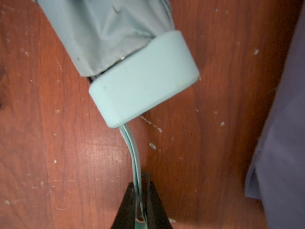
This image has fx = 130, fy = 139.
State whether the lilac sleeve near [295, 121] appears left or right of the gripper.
right
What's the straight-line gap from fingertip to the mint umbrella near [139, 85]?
72 mm
